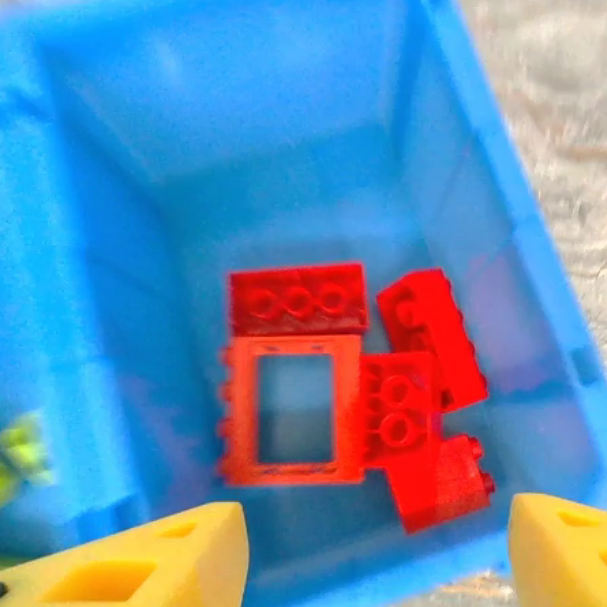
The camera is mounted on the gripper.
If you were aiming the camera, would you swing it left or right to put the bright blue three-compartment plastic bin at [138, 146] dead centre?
left

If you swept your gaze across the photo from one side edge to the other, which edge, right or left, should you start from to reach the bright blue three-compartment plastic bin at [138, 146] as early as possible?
left

